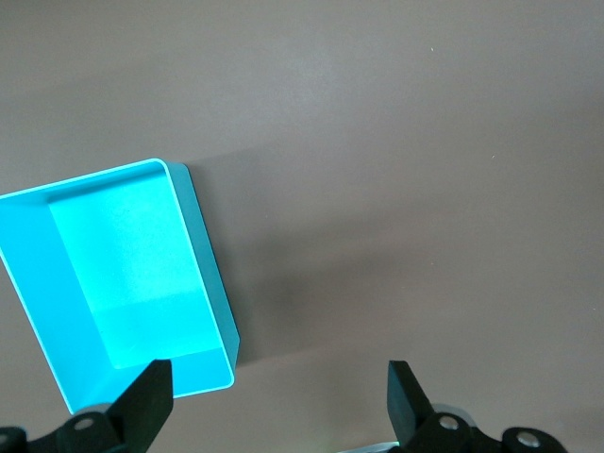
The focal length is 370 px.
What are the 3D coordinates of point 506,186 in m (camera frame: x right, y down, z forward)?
(0.299, -0.066, 0.539)

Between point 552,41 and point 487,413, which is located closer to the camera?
point 552,41

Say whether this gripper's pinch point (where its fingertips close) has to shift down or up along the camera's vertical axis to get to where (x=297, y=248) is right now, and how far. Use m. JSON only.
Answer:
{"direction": "up", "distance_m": 0.035}

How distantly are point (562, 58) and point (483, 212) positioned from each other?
232 mm

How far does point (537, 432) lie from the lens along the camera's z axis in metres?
0.097

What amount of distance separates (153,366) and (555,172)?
23.55 inches

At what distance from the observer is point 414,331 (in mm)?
593

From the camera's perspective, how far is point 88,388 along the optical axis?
1.748 ft

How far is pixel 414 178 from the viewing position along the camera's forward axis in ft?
1.760

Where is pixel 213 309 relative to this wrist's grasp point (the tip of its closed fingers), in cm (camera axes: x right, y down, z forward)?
(-11.0, 4.1, 31.9)

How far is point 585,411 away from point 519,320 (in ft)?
0.720

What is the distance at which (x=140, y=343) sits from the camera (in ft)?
1.946

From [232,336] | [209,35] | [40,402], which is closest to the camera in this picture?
[209,35]

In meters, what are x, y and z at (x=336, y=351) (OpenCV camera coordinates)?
(0.052, 0.199, 0.601)

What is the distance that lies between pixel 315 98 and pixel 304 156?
8.1cm

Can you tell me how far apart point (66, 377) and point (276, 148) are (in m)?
0.430

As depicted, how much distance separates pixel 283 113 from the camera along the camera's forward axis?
51.5 cm

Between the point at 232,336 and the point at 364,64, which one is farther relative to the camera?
the point at 232,336

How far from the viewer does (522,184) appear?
539 mm

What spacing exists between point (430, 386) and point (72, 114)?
0.700 metres

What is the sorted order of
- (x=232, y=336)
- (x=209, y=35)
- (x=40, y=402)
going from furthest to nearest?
(x=40, y=402) > (x=232, y=336) > (x=209, y=35)

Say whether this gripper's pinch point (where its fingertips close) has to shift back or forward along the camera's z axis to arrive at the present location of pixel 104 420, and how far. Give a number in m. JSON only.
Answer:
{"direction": "back", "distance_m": 0.058}

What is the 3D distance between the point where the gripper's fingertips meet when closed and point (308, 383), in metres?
0.491

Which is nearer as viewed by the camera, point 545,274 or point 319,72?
point 319,72

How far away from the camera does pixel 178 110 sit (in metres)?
0.514

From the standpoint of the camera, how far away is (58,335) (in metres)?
0.501

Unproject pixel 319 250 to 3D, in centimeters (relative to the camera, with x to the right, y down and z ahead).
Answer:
(2.2, 3.0, 56.2)
